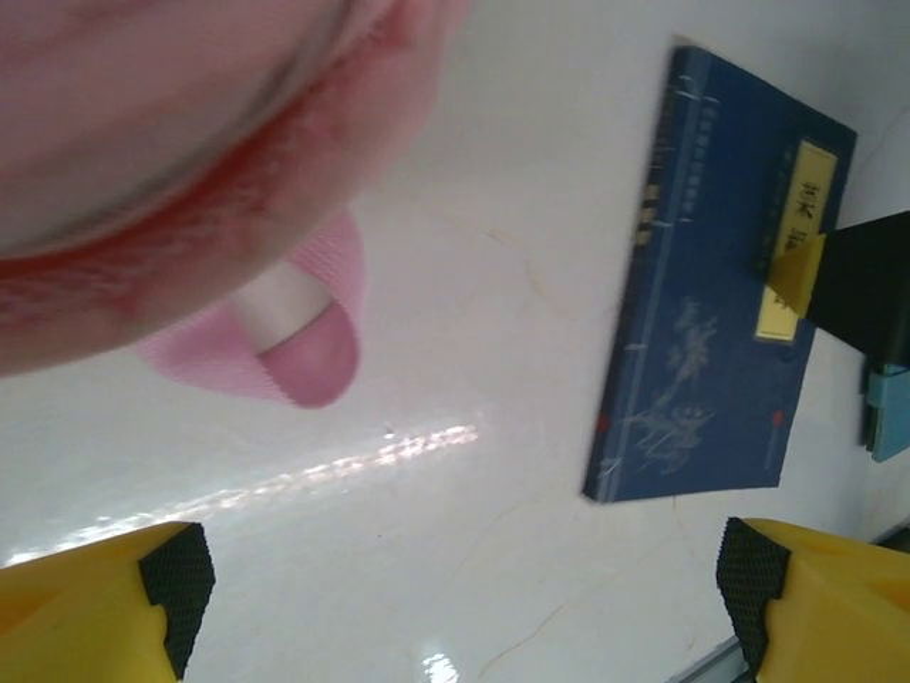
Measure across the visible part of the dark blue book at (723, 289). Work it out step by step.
Real span ≈ 18.5 cm
Endpoints: (682, 492), (766, 82)
Span in pixels = √((766 − 682)² + (492 − 82)²) = 419 px
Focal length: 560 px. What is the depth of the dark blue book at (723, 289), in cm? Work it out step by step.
Depth = focal length × real span / span in pixels = 560 × 18.5 / 419 = 24.7 cm
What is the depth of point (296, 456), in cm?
17.0
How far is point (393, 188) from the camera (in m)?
0.169
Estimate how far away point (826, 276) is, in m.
0.227
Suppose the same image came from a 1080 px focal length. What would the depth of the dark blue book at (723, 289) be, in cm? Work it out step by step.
Depth = focal length × real span / span in pixels = 1080 × 18.5 / 419 = 47.7 cm
